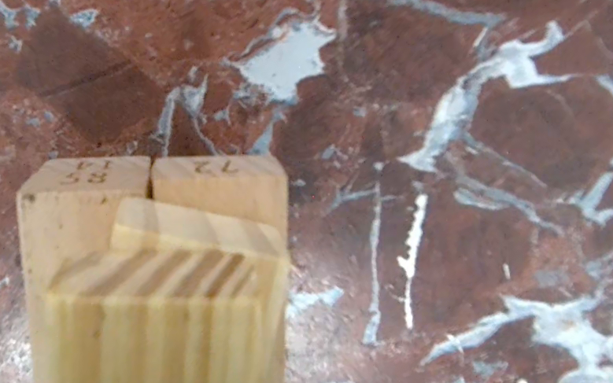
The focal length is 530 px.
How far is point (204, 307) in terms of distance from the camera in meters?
0.072

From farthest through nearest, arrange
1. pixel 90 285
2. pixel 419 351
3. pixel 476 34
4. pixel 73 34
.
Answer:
1. pixel 419 351
2. pixel 476 34
3. pixel 73 34
4. pixel 90 285

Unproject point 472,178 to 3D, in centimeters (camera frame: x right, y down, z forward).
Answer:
(3.6, -0.4, 14.1)

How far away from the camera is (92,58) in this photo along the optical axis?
0.366ft

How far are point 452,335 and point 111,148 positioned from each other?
0.096 m

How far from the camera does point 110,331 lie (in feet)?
0.226

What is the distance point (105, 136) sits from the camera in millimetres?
117

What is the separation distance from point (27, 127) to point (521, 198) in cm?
11.8

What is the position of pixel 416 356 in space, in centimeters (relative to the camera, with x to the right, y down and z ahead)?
(2.5, 3.8, 15.2)

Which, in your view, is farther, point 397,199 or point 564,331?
point 564,331

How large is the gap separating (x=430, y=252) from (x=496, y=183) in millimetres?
21

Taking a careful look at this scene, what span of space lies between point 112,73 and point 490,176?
92 millimetres

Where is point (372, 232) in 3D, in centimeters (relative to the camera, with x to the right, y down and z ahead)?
(1.4, 0.9, 13.9)

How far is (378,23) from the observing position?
12.5cm

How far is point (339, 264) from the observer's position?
14.0 cm

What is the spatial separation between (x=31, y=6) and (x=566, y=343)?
15.2cm

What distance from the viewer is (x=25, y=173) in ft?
0.379

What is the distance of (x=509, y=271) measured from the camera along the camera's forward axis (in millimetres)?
150

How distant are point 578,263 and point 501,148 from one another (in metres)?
0.034

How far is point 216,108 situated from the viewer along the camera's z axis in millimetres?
122

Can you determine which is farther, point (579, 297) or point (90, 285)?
point (579, 297)

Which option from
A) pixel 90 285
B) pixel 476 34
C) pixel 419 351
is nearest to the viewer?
pixel 90 285
